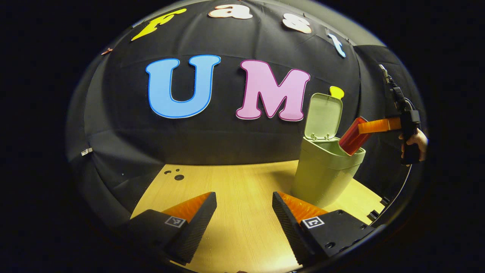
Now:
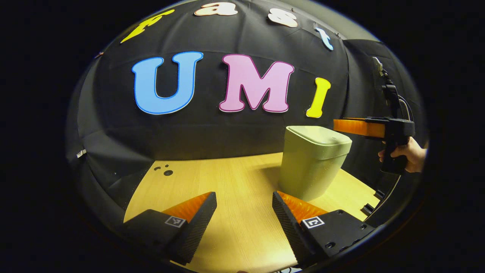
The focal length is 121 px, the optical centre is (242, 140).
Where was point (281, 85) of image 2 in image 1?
[297, 94]
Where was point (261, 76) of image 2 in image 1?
[278, 84]
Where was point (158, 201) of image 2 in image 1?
[168, 204]
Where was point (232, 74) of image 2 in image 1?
[250, 80]
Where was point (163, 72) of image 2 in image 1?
[179, 75]
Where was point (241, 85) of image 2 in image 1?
[259, 93]
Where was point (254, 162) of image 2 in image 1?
[267, 169]
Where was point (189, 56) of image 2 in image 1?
[206, 59]
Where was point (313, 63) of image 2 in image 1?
[327, 71]
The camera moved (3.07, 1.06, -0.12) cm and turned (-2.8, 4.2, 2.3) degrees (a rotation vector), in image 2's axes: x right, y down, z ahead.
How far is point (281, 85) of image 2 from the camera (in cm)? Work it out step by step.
In image 1: (297, 94)
Lens distortion: too large to triangulate
Depth by eye ~ 51.2 cm
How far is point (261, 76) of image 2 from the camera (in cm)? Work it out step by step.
In image 1: (278, 84)
Lens distortion: too large to triangulate
Depth by eye ~ 47.6 cm
